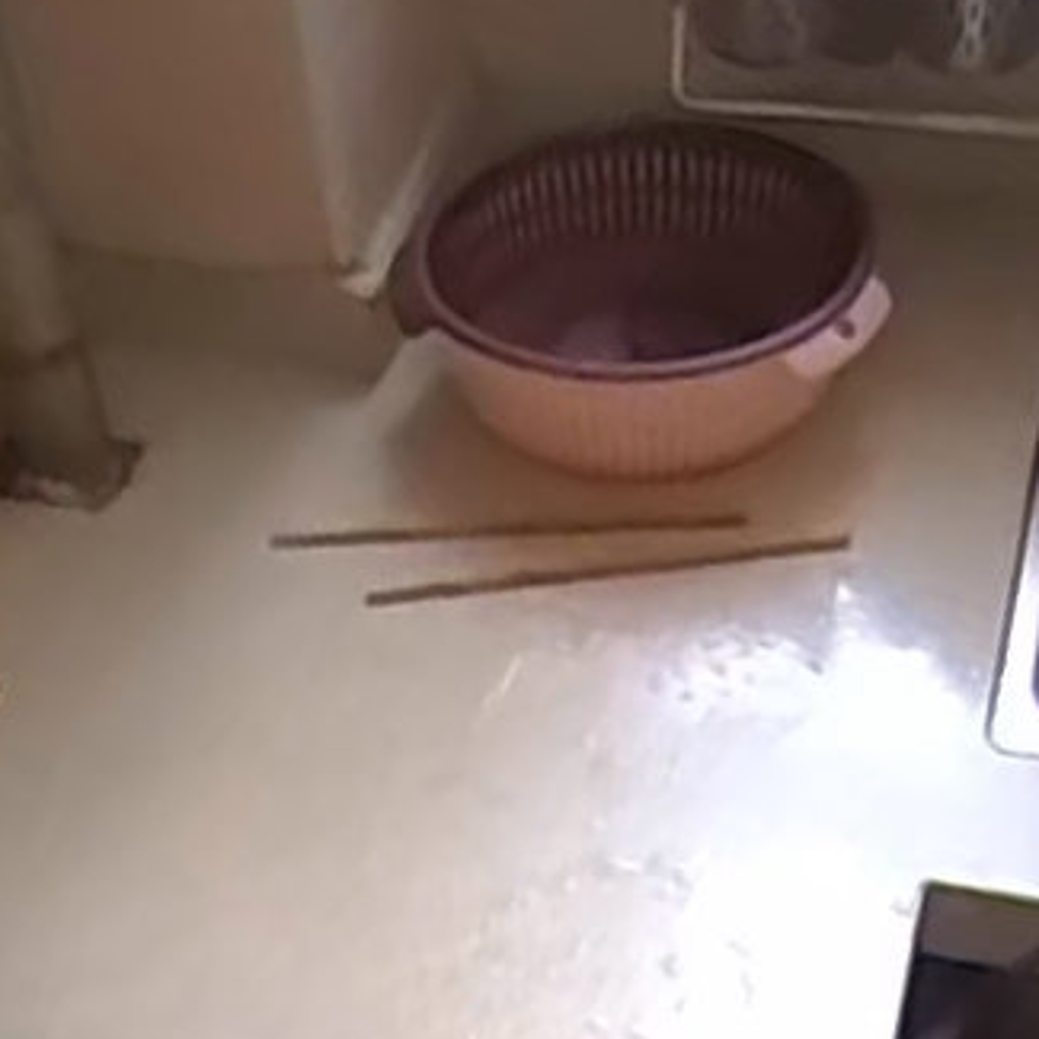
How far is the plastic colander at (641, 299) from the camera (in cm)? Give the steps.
Edges: (397, 299), (889, 299)
Physical size ≈ 26.1 cm
Apparent size = 889 - 397 = 492 px
Focal length ≈ 1970 px
Depth = focal length × physical size / apparent size = 1970 × 26.1 / 492 = 104.5 cm
